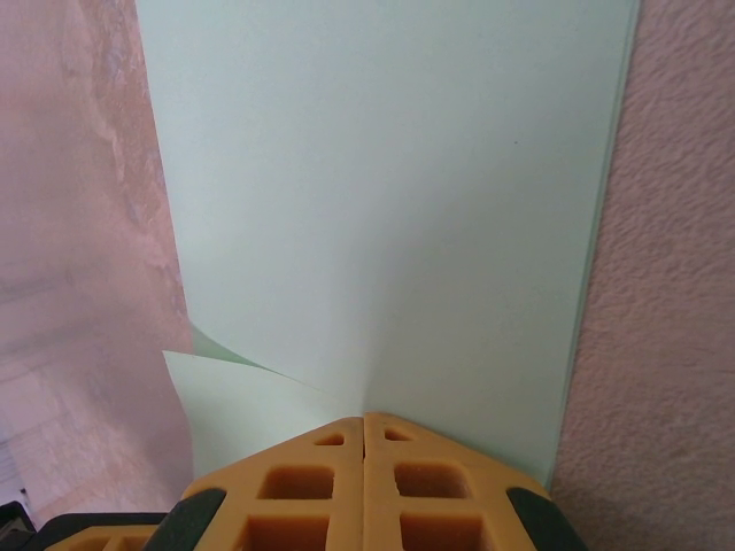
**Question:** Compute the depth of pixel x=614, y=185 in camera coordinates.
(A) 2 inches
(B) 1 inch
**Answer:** A

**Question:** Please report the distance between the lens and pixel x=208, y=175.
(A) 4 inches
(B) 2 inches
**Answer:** A

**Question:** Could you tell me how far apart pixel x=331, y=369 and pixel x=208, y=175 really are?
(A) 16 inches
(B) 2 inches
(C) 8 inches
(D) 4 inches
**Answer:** B

